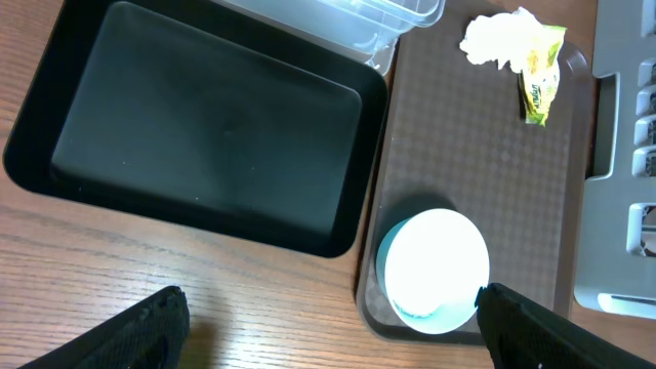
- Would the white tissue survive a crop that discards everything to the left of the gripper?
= yes
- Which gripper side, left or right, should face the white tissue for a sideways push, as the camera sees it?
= right
